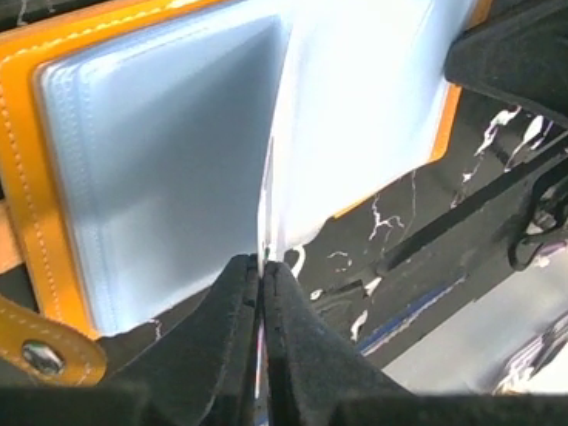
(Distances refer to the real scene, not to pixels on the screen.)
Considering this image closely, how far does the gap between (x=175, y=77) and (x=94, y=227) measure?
0.041 m

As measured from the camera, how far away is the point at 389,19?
179 millimetres

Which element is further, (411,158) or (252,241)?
(411,158)

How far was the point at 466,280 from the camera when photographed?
16.76 inches

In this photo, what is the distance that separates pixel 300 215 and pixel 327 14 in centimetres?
7.0

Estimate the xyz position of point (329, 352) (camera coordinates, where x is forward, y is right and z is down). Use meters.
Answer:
(0.090, 0.006, 0.019)

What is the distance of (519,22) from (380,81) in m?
0.043

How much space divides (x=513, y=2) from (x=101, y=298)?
167mm

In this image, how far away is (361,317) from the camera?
0.354 meters

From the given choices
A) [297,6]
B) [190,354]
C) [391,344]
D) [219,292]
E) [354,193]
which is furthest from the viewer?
[391,344]

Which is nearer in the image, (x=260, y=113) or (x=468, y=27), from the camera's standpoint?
(x=260, y=113)

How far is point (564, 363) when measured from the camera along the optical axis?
3.217 feet

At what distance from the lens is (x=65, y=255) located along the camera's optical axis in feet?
0.516

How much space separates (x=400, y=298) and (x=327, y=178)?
7.13 inches

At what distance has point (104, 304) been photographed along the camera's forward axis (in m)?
0.177

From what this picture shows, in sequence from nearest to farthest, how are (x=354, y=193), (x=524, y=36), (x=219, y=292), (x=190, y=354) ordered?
(x=190, y=354) → (x=219, y=292) → (x=524, y=36) → (x=354, y=193)

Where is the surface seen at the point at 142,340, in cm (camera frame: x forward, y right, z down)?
(22.1, -4.7, 4.2)

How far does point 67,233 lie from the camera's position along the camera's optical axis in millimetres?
153

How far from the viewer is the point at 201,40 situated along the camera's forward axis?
140mm

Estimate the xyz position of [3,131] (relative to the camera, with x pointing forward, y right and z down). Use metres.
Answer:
(0.126, -0.054, -0.016)

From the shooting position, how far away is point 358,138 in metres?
0.207

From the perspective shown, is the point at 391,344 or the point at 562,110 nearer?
the point at 562,110
